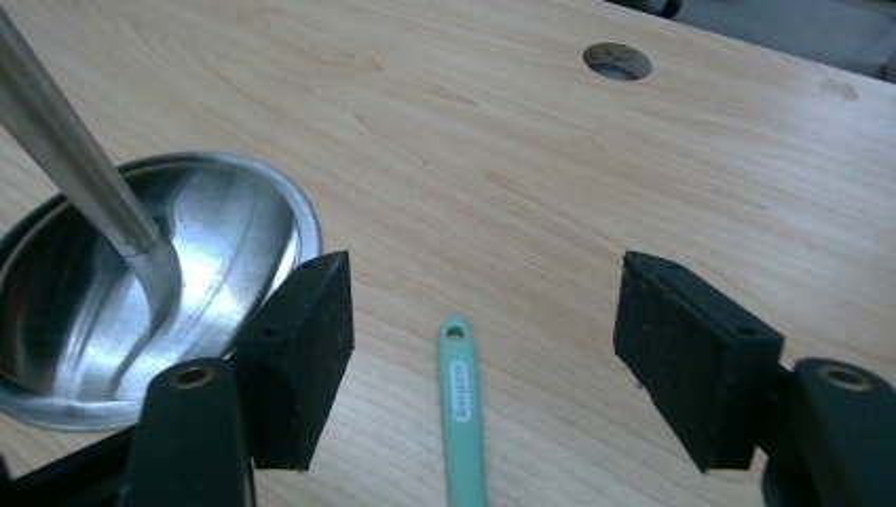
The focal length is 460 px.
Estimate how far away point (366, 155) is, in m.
0.260
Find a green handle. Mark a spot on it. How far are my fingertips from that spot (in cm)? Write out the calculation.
Where the fingertips would meet: at (483, 280), depth ≈ 11.2 cm
Green handle: at (459, 372), depth ≈ 18.1 cm
Ahead = object depth - fingertip depth = 18.1 - 11.2 = 6.9 cm
Right of the fingertips ≈ -0.4 cm
Down from the fingertips ≈ 4.1 cm
Straight-line distance = √(ahead² + right² + down²) = √(6.9² + (-0.4)² + 4.1²) = 8.0 cm
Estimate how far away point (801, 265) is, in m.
0.230
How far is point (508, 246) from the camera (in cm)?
22.8
